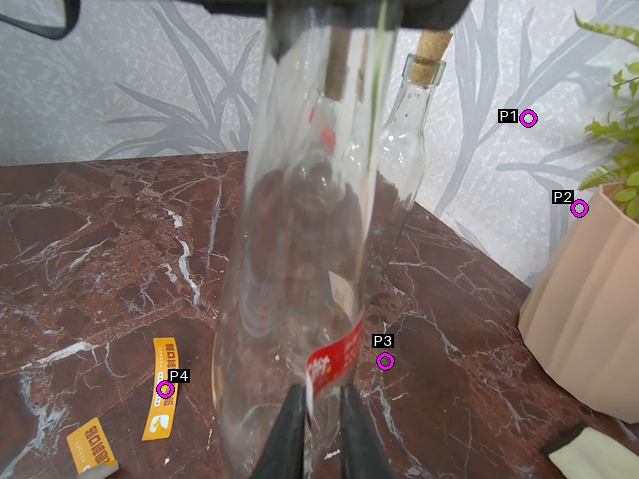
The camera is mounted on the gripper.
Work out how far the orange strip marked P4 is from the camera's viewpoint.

24.1 cm.

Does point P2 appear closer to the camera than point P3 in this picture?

Nope.

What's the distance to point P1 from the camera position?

42.7 cm.

